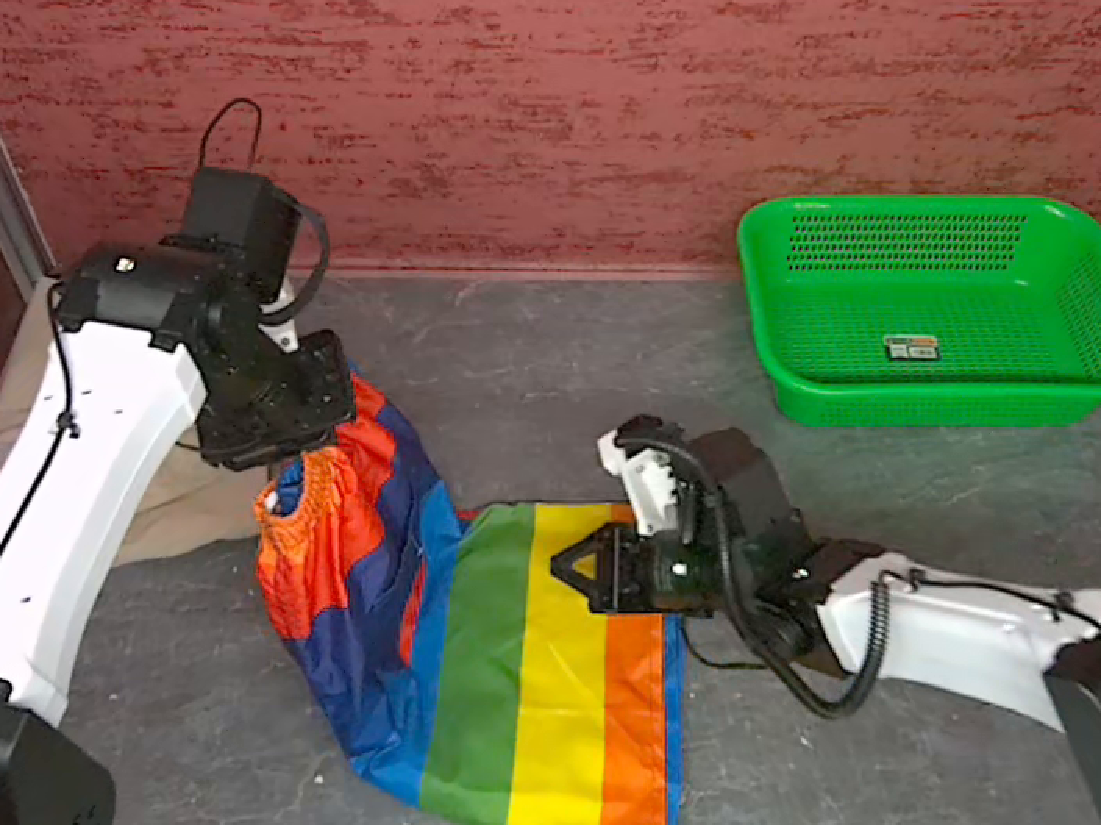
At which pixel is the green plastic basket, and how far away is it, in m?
(1008, 313), 1.212 m
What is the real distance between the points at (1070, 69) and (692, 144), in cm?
36.1
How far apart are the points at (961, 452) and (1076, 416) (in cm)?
14.5
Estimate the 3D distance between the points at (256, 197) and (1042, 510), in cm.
79.5
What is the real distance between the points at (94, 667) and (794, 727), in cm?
58.3
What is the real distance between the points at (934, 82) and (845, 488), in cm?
39.8
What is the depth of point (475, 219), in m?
1.214
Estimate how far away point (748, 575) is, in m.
0.731
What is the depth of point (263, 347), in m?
0.654
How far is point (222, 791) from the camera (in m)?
0.880
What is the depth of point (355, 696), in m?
0.805
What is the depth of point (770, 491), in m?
0.741
